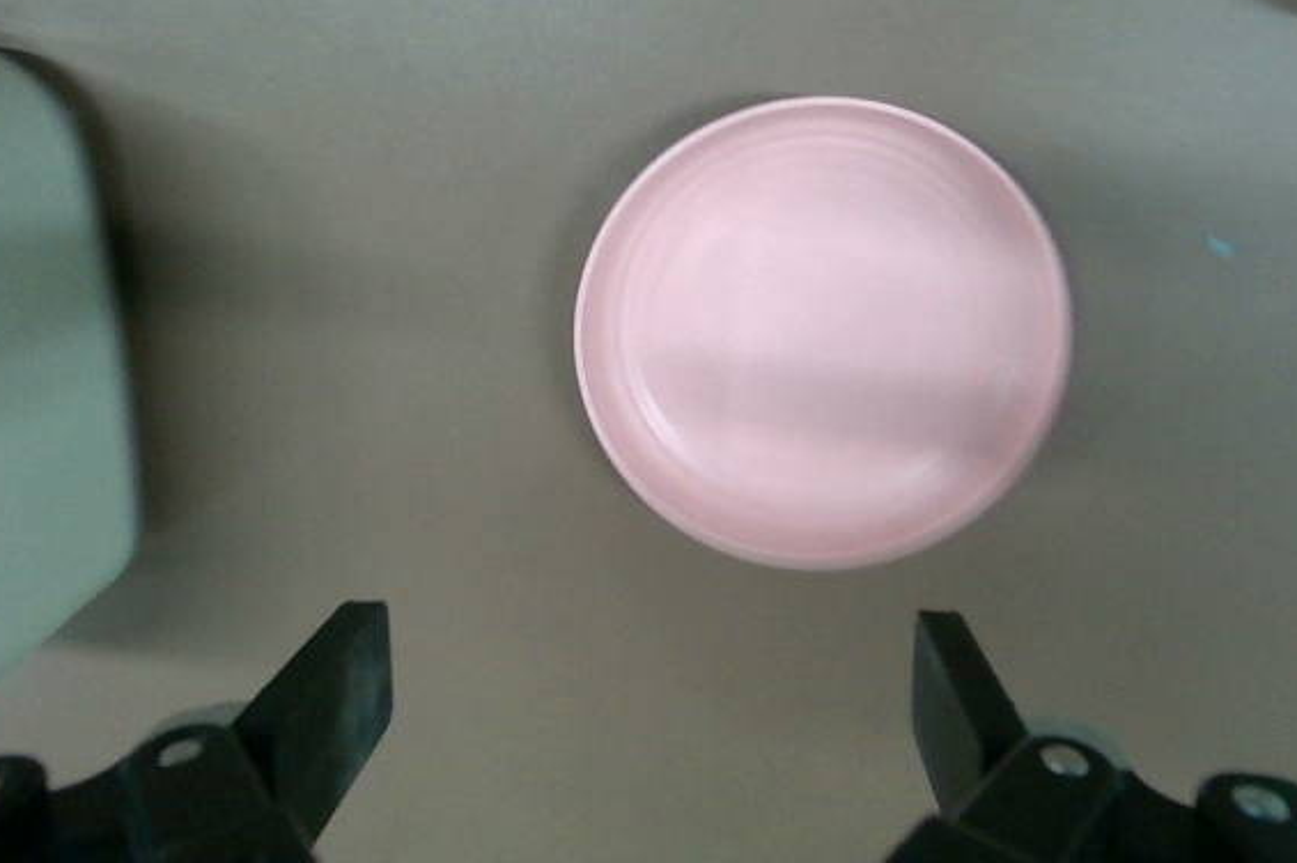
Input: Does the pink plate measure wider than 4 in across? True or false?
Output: true
